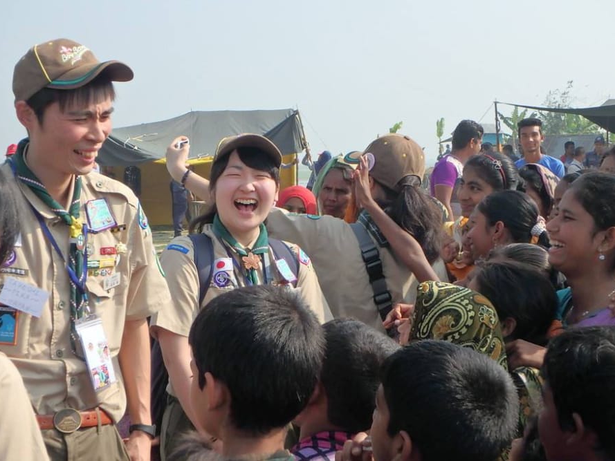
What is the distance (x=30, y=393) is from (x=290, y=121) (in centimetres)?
1581

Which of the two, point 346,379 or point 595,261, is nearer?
point 346,379

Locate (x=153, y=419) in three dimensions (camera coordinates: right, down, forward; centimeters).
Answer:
(-66, 82, 305)

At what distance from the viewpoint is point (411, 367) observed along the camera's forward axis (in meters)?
1.87

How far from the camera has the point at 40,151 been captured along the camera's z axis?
2482mm

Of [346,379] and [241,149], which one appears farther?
[241,149]

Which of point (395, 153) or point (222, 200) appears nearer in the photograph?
point (222, 200)

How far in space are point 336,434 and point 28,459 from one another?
100 cm

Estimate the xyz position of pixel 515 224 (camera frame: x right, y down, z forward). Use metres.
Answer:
(1.13, -0.03, 3.83)

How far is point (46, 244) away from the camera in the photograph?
2445 millimetres

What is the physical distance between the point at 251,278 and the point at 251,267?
45 millimetres

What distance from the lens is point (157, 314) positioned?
8.94 feet

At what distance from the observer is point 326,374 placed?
2.21 meters

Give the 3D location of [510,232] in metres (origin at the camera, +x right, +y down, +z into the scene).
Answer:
(1.11, 0.01, 3.85)

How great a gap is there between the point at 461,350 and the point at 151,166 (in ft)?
65.6

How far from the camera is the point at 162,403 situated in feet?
10.1

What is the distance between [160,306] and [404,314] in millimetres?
1064

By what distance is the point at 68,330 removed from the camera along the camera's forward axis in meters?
2.43

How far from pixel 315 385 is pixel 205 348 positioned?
1.10ft

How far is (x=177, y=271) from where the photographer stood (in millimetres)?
2806

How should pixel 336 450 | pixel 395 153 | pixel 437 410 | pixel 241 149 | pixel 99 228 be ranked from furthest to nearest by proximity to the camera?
1. pixel 395 153
2. pixel 241 149
3. pixel 99 228
4. pixel 336 450
5. pixel 437 410

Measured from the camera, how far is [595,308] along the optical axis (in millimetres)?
2885

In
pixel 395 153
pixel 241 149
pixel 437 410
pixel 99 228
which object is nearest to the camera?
pixel 437 410
